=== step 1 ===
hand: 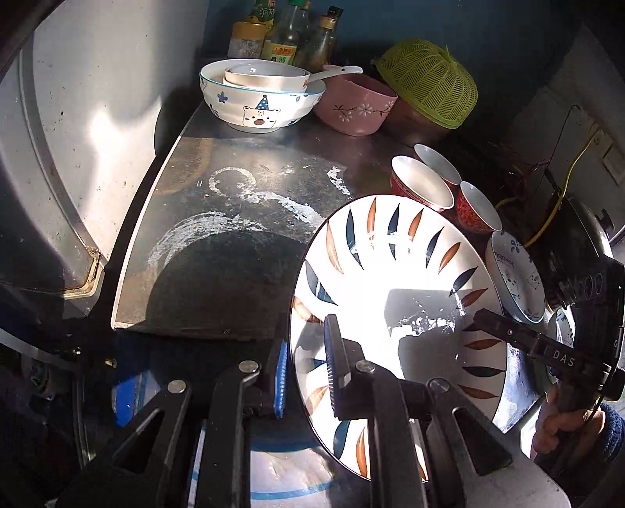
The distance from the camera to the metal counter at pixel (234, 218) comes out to 236 mm.
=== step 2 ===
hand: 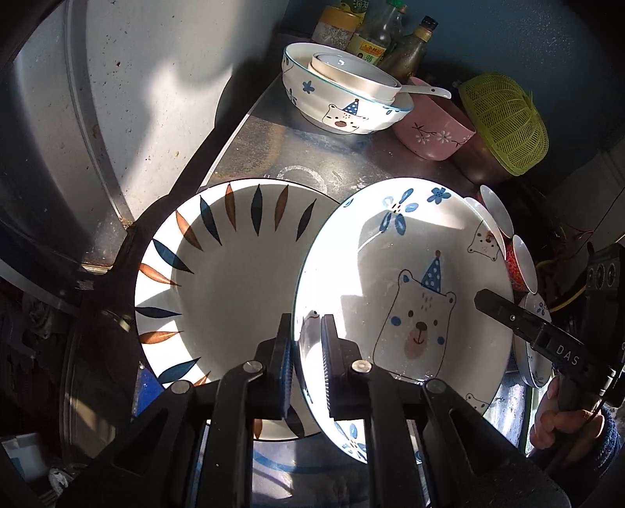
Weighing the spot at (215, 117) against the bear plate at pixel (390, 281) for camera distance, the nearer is the bear plate at pixel (390, 281).
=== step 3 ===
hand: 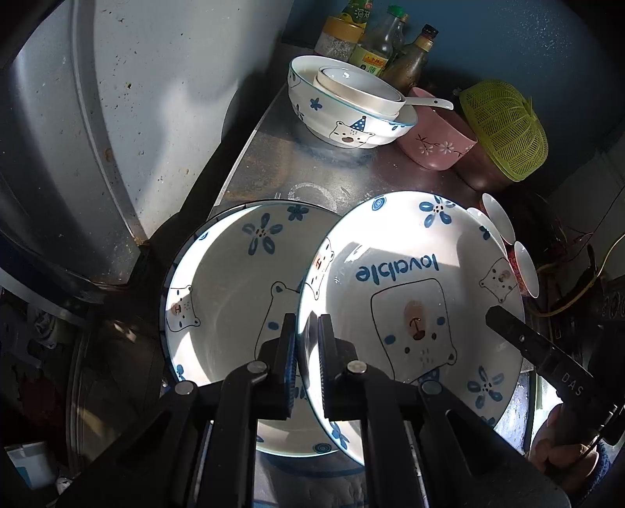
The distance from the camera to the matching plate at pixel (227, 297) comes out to 166 mm.
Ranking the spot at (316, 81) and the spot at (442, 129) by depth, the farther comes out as the spot at (442, 129).
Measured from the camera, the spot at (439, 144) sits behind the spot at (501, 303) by 171 mm.
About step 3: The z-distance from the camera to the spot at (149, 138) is 137 mm.
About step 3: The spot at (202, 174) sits 292 mm from the camera.
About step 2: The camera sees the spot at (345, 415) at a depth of 67 mm.
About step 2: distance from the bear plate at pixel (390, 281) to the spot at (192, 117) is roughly 274 mm
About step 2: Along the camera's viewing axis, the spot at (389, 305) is 147 mm out.
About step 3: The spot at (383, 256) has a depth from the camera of 156 mm.
